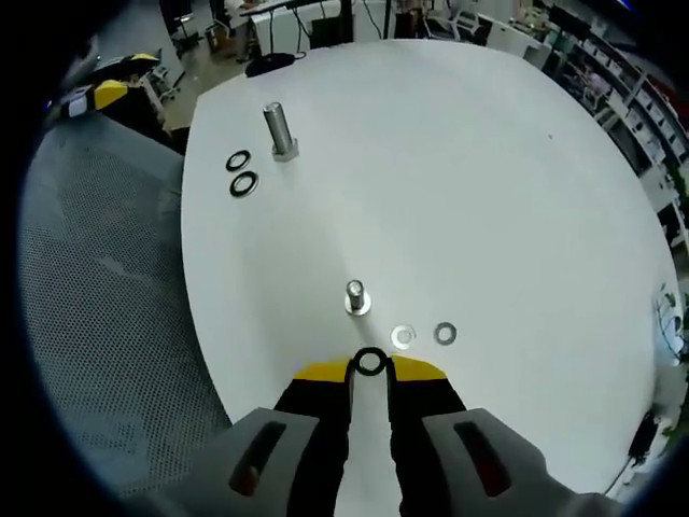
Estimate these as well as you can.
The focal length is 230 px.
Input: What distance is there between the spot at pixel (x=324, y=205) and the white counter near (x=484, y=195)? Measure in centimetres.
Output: Approx. 17.6 centimetres
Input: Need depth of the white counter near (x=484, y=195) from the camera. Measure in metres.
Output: Approx. 0.222 metres
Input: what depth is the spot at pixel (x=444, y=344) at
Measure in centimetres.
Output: Approx. 17.2 centimetres
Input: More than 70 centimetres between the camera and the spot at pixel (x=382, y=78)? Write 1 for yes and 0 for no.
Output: 0
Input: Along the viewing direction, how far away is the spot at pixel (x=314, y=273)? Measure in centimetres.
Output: Approx. 19.3 centimetres
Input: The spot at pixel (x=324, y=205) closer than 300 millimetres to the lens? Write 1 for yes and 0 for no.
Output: 1
